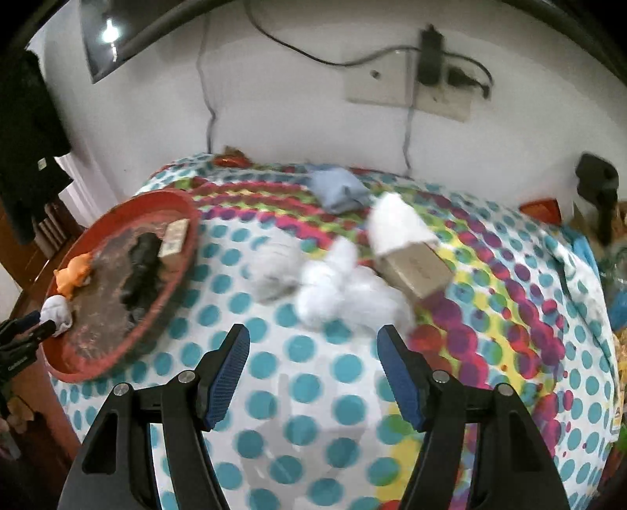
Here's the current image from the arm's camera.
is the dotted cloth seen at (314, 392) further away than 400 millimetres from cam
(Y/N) N
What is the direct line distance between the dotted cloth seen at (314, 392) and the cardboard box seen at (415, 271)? 12.2 centimetres
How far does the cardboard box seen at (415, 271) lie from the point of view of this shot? 17.6 centimetres
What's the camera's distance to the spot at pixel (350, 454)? 13.3 centimetres
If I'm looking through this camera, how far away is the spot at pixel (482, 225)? 26.3 centimetres
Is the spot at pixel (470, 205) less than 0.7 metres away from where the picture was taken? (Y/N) Y
